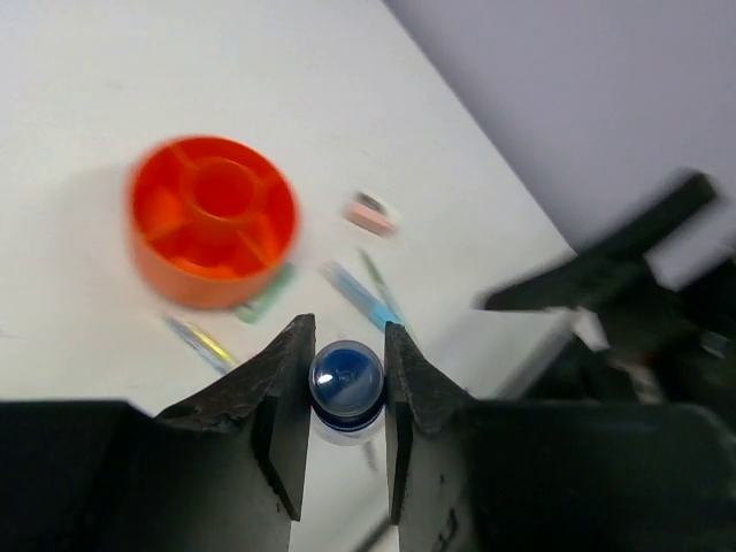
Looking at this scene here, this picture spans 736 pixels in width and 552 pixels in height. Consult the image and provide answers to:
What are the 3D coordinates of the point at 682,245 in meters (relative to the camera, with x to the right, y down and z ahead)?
(0.487, -0.054, 0.692)

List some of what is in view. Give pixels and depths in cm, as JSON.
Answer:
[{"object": "blue cap", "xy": [347, 385], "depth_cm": 12.4}]

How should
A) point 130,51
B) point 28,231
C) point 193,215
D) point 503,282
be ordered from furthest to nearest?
point 503,282, point 130,51, point 28,231, point 193,215

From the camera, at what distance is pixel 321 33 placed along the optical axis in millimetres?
703

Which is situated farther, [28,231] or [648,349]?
[28,231]

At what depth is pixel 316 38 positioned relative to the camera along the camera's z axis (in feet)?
2.278

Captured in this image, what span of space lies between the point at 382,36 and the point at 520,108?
26.9 centimetres

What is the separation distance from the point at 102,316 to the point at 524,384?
0.499 metres

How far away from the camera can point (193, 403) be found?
0.258ft

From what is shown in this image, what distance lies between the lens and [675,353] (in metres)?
0.230

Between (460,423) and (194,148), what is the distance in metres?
0.434

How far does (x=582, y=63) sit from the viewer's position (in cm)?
67.7

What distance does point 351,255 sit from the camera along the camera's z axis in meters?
0.556

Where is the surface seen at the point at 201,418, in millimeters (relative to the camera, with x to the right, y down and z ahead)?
(-25, 21, 68)

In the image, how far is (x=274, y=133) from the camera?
58.0 cm

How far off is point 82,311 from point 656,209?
17.30 inches

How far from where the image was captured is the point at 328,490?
1.416 ft

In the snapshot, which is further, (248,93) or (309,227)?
(248,93)
